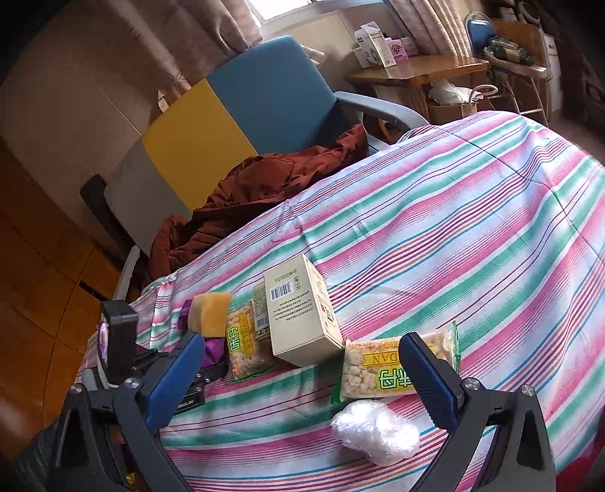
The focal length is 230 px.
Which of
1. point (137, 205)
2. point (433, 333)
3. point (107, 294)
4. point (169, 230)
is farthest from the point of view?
point (107, 294)

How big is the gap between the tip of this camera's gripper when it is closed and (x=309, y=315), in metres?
0.069

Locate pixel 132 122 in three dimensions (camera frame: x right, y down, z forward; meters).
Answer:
(-0.884, -0.748, 0.800)

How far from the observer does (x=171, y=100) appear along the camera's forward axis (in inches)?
30.80

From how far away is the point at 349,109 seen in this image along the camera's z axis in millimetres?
758

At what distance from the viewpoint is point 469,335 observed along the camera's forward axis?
6.29 inches

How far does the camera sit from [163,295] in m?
0.458

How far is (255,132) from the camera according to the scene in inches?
30.54

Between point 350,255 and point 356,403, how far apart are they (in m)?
0.171

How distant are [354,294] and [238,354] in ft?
0.487

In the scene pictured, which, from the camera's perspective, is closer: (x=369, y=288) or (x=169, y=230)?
(x=369, y=288)

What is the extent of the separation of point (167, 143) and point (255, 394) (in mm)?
970

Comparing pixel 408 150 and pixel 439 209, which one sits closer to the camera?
pixel 439 209

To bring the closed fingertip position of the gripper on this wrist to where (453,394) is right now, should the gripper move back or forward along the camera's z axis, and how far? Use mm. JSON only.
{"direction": "back", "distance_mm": 71}

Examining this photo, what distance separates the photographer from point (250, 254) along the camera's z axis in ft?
1.238

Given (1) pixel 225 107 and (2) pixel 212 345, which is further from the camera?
(1) pixel 225 107

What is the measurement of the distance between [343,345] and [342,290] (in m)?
0.067

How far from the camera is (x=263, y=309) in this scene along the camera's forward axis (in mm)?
253

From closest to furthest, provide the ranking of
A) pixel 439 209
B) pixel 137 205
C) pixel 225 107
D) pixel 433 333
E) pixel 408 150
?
pixel 433 333 → pixel 439 209 → pixel 408 150 → pixel 225 107 → pixel 137 205

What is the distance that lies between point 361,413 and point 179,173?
100.6 centimetres

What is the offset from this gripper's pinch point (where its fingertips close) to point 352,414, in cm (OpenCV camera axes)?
(3.9, 8.0, 2.2)

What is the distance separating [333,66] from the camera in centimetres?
85.3

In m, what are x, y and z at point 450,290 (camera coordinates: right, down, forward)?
(0.146, 0.025, 0.193)

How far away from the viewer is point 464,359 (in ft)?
0.496

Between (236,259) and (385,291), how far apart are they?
254 millimetres

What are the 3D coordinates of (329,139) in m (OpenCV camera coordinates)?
(0.114, -0.497, 0.823)

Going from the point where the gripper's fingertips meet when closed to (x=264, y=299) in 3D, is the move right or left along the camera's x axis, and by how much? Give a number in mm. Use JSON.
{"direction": "left", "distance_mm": 43}
